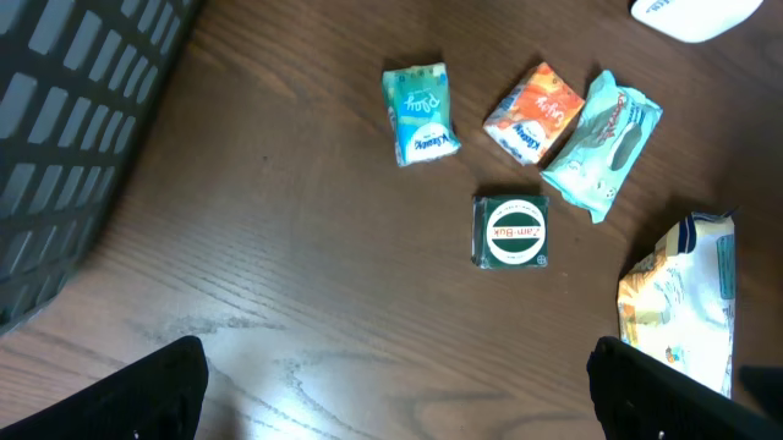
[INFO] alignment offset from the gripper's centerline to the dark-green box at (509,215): 10 cm to the right; 7 cm down
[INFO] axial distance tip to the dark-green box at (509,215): 24 cm
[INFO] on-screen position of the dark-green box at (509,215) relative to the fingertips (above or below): above
